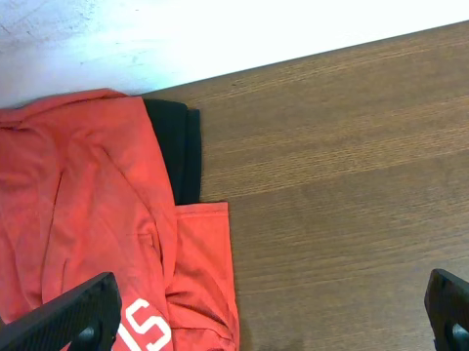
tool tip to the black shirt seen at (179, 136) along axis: 27.2 cm
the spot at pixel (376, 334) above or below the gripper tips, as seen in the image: Below
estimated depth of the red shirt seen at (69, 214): 33.6 cm
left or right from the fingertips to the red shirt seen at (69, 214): Left
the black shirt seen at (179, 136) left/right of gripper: Left
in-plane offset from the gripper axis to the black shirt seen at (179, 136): Left: 10.9 cm, then down: 4.6 cm
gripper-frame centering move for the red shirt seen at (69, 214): Left: 21.9 cm, then down: 11.3 cm
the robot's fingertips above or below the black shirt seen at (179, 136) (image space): Below
